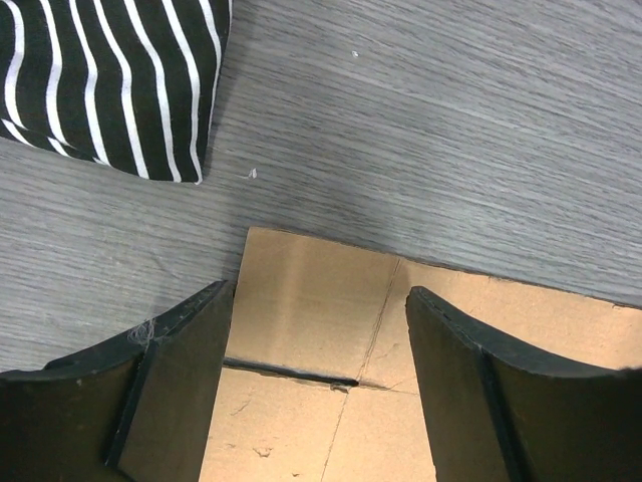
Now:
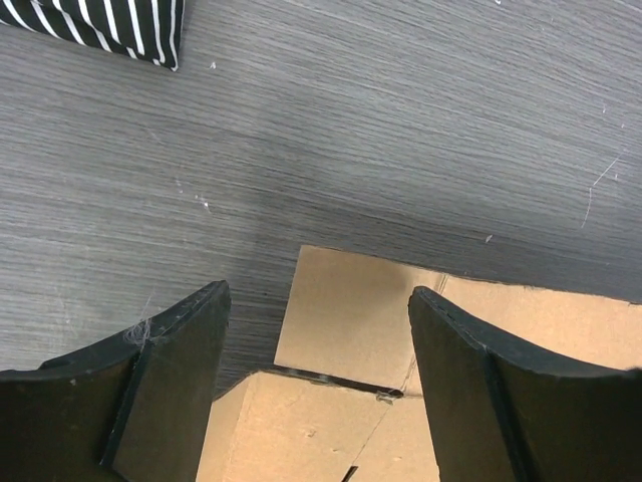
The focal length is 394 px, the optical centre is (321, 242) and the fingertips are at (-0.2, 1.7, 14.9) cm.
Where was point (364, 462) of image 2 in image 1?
out of view
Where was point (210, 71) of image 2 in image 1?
[248, 182]
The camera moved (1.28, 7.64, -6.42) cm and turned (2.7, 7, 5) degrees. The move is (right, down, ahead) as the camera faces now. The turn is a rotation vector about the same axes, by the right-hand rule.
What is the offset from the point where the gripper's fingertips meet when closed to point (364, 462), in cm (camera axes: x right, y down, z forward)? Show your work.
In image 1: out of view, so can't triangulate
Estimated depth ≈ 17.7 cm
Right of the camera = (x - centre x) · depth / focal length = (364 - 321) · 17.7 / 394 = 1.9 cm
Down from the camera = (y - centre y) · depth / focal length = (462 - 242) · 17.7 / 394 = 9.9 cm
Offset = (right, down, depth) - fingertips = (1.9, 9.9, 17.7) - (-0.2, 1.7, 14.9) = (2.1, 8.2, 2.8) cm
Between the fingers? no
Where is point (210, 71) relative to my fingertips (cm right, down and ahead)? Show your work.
In image 1: (248, 182)
Lens distortion: small
Corrected for the turn = (248, 182) rotated by (-2.7, -7, -5) degrees = (193, 208)
Parallax in y = 208 - 71 = 137 px
Pixels from centre = 208 - 242 = -34 px
Depth = (focal length · move down - pixels from centre · move ahead) / parallax = (394 · 7.64 - (-34) · (-6.42)) / 137 = (3010.16 - 218.28) / 137 = 2791.88 / 137 = 20.4 cm
Right of the camera = (x - centre x) · depth / focal length = (210 - 321) · 20.4 / 394 = -5.7 cm
Down from the camera = (y - centre y) · depth / focal length = (71 - 242) · 20.4 / 394 = -8.9 cm
Offset = (right, down, depth) - fingertips = (-5.7, -8.9, 20.4) - (-0.2, 1.7, 14.9) = (-5.5, -10.6, 5.5) cm
Between the fingers? no
